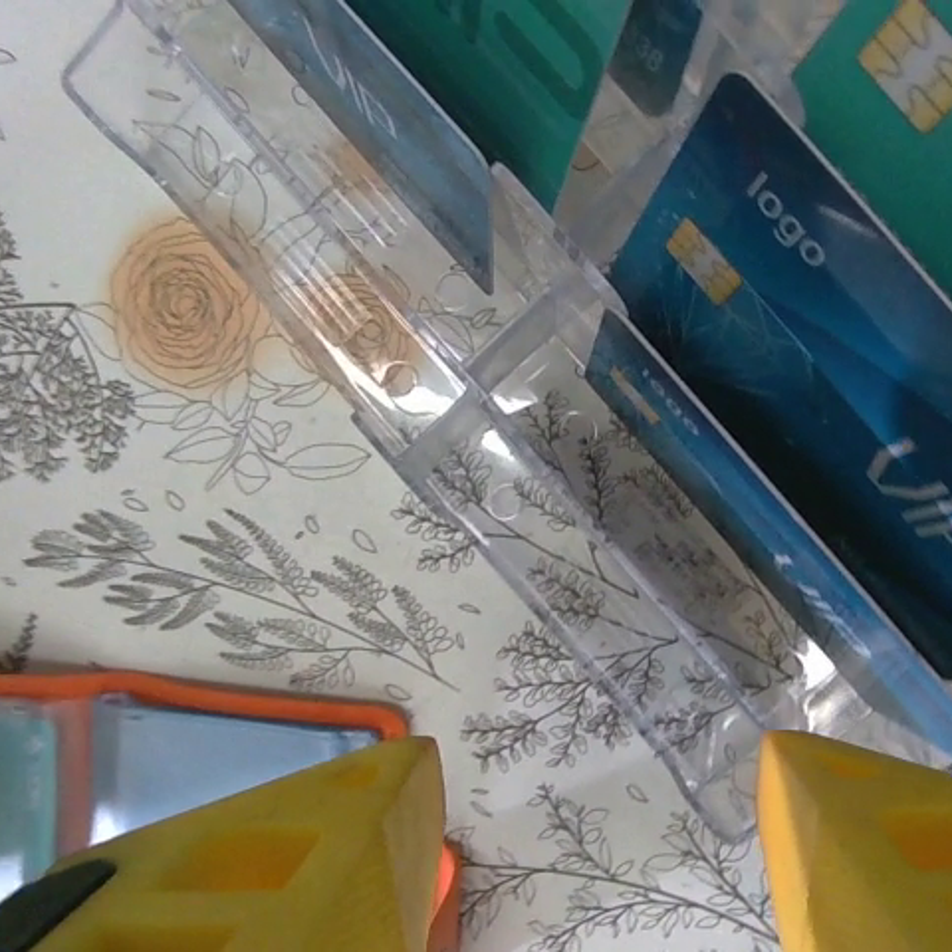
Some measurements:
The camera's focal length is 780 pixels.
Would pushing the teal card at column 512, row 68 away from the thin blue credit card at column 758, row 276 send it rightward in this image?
No
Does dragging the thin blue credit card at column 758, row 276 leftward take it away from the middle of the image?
No
